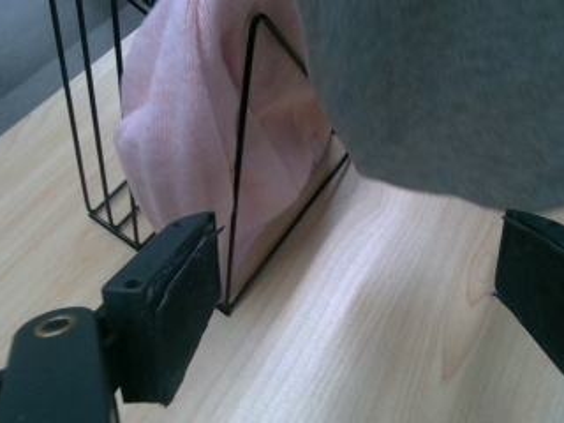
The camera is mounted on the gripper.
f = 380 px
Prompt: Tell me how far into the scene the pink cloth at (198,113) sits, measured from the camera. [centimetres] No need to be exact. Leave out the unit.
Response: 16

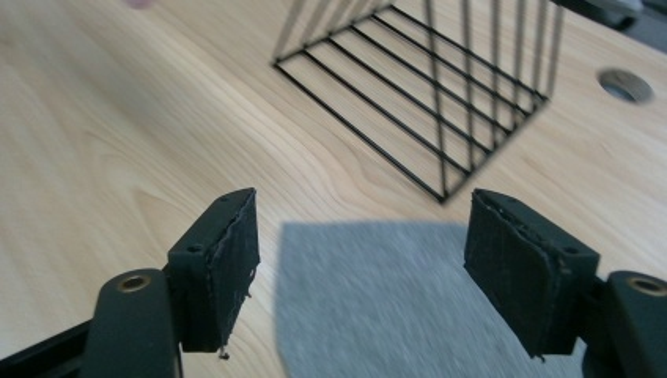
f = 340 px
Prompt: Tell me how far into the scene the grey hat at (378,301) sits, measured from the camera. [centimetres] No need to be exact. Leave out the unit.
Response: 20

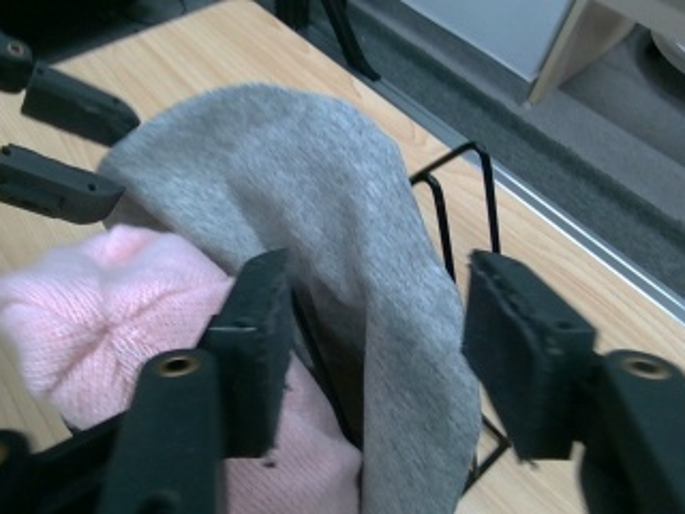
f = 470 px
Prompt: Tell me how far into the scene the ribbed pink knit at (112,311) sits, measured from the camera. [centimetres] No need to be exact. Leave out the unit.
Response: 11

